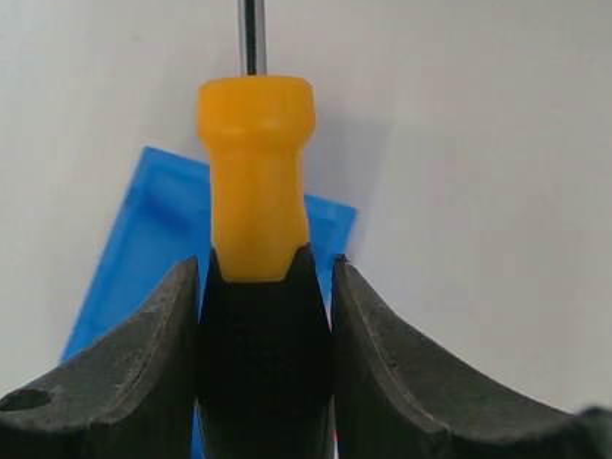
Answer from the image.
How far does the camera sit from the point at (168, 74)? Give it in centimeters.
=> 56.2 cm
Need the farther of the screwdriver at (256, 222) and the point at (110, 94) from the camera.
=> The point at (110, 94)
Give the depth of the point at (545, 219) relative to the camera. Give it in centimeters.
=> 49.6 cm
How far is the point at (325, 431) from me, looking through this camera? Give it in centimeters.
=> 13.5 cm
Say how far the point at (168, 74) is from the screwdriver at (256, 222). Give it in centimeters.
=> 47.4 cm
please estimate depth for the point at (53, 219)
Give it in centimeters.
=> 54.8 cm
